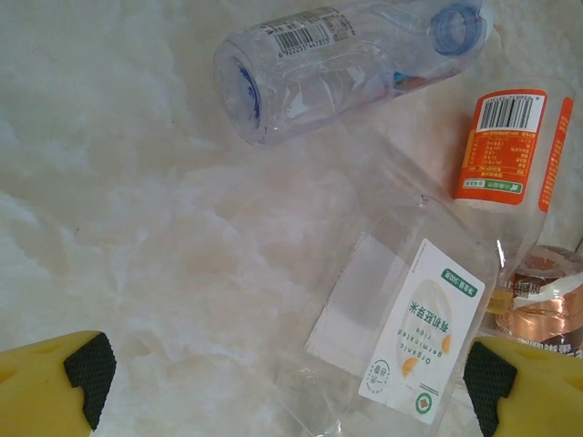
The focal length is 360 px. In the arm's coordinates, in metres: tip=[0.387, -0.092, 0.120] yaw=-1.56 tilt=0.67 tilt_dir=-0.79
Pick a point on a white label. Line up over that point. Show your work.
White label: at (424, 334)
Where the gripper would land: (187, 286)
Error right in the image ≈ 0.115 m
Error up in the image ≈ -0.028 m
Image right, in the arm's axes = (cos(yaw), sin(yaw)) = (cos(-1.56), sin(-1.56)) = (0.011, -1.000)
Image up, in the arm's axes = (-sin(yaw), cos(yaw)) = (1.000, 0.011)
Move = error right * image right + error up * image up = 0.115 * (0.011, -1.000) + (-0.028) * (1.000, 0.011) = (-0.027, -0.115) m
Goal = tip + move = (0.387, -0.092) + (-0.027, -0.115) = (0.360, -0.207) m
Distance to move = sqrt((-0.027)^2 + (-0.115)^2) = 0.118 m
Lined up to begin with (within 0.02 m)? 0.118 >= 0.02, so no
